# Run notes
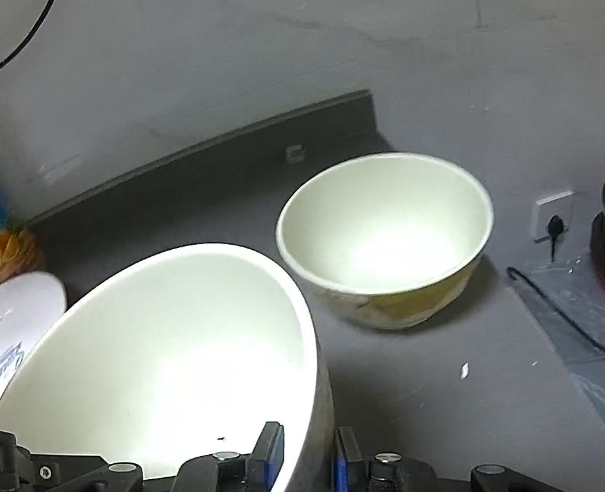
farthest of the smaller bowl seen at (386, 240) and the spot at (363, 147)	the spot at (363, 147)
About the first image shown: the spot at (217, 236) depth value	46.6 cm
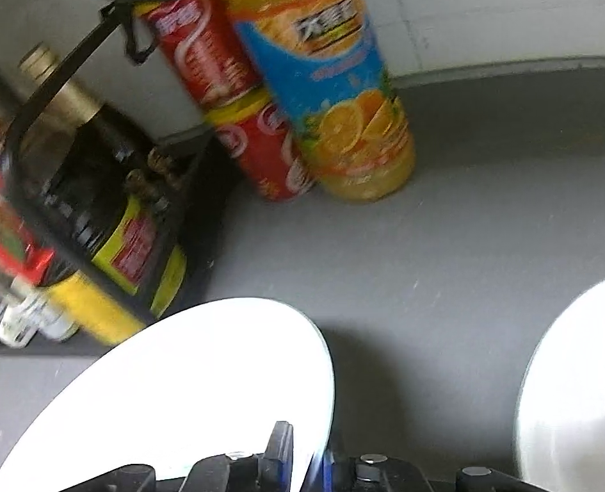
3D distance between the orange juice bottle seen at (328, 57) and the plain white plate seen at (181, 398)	19.6 cm
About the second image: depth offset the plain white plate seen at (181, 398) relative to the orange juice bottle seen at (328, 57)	-6.0 cm
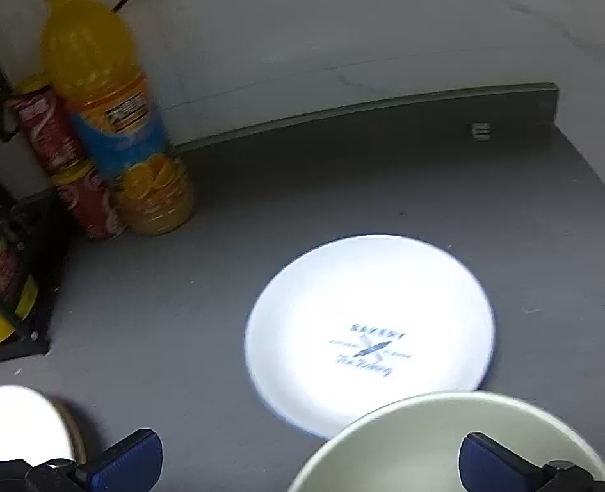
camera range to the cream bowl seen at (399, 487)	19.9 cm
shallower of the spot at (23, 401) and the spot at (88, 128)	the spot at (23, 401)
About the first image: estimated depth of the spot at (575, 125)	64.3 cm
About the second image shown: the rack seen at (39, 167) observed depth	24.1 cm
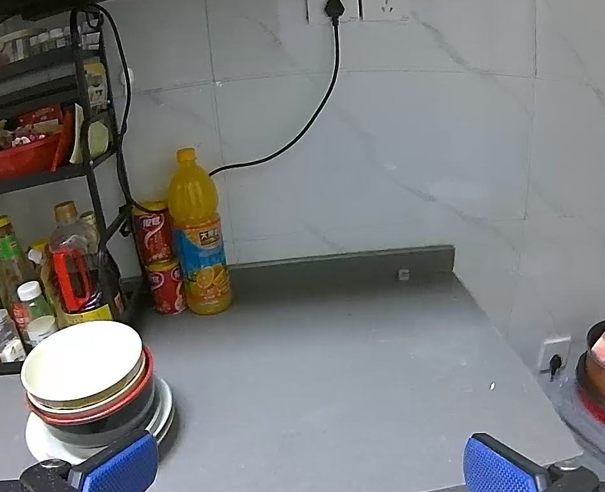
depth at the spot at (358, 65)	74.0 cm
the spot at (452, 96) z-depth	77.1 cm
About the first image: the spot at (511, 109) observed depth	60.3 cm
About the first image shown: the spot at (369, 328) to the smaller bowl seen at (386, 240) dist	7.9 cm
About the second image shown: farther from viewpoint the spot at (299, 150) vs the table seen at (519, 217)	the spot at (299, 150)
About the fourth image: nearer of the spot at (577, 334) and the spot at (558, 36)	the spot at (558, 36)
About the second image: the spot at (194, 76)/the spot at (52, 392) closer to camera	the spot at (194, 76)
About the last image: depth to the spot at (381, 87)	75.7 cm
